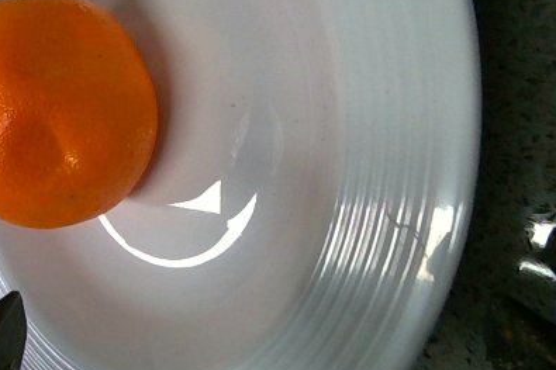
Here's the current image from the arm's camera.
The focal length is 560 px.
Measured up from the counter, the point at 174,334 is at 21mm.
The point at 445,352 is 0mm above the counter.
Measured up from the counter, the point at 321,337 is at 34mm.
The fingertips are 66mm off the counter.
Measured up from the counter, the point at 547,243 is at 0mm.
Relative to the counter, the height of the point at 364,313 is 35mm.
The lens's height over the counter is 144mm.
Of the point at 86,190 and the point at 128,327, the point at 86,190 is higher.
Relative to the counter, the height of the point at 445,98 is 35mm.
